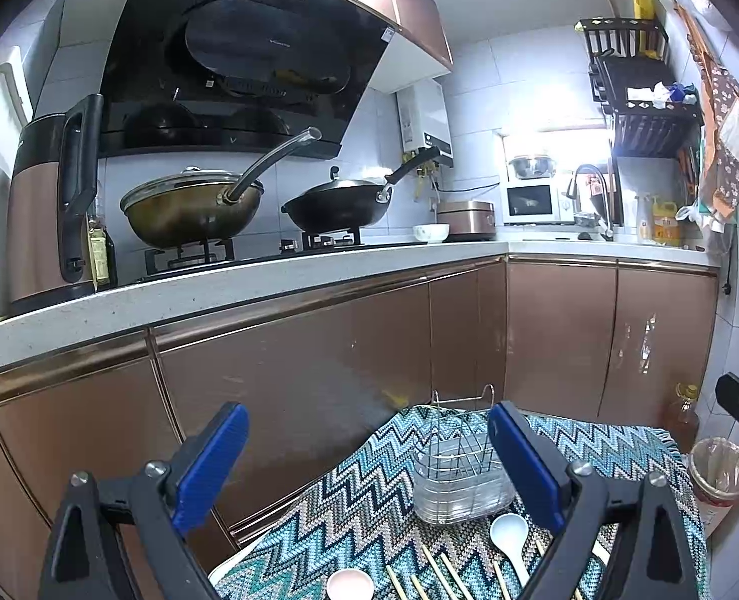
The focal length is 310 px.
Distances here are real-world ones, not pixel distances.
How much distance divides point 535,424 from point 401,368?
0.304 metres

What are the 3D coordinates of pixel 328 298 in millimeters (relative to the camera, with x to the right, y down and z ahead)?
(-64, -2, 481)

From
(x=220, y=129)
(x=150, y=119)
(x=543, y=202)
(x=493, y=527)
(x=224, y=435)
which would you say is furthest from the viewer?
(x=543, y=202)

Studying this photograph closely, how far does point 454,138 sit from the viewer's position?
1689 millimetres

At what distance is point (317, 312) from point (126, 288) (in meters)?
0.279

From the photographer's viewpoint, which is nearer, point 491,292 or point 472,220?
point 491,292

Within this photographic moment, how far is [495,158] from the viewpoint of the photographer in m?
1.567

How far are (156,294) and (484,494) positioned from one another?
452 millimetres

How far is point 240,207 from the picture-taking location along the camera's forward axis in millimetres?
562

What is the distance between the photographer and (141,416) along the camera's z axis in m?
0.271

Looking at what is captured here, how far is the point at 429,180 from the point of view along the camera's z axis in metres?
1.703

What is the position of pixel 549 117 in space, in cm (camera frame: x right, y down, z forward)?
(100.4, -104.0, 129.0)

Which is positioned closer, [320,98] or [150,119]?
[150,119]

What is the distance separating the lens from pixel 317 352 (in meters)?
0.470

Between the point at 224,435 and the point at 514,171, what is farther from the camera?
the point at 514,171

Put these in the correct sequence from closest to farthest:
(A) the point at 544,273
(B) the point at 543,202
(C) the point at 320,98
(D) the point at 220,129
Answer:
1. (D) the point at 220,129
2. (C) the point at 320,98
3. (A) the point at 544,273
4. (B) the point at 543,202

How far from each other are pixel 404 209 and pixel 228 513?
59.05 inches

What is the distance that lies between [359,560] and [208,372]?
11.76 inches

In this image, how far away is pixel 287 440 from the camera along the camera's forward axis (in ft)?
1.418

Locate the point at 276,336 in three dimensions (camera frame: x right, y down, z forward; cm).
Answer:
(-12.9, 5.0, 41.4)

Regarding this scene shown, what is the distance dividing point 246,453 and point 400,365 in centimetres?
36.3

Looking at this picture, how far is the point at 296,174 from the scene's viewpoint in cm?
107.2

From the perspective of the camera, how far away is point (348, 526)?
0.331 meters
